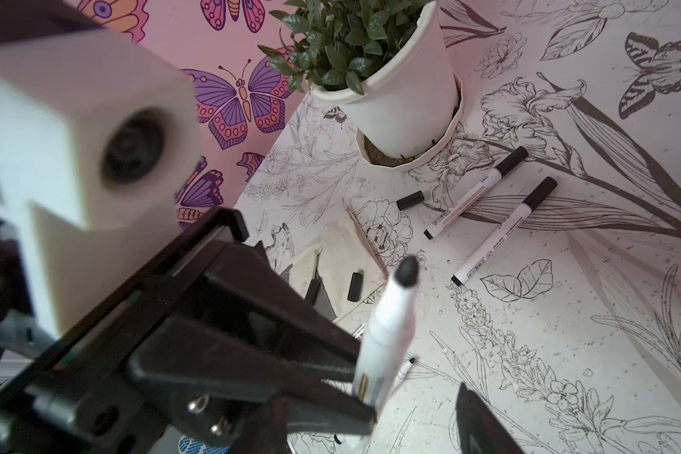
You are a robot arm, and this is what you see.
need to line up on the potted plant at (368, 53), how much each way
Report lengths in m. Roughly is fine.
0.00 to the right / 0.11 up

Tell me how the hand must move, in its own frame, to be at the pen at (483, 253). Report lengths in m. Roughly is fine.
0.12 to the right / 0.06 down / 0.20 forward

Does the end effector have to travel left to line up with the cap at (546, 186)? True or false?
false

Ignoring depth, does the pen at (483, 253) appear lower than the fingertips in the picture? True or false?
false

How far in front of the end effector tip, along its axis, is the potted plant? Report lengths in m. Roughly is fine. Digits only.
0.28

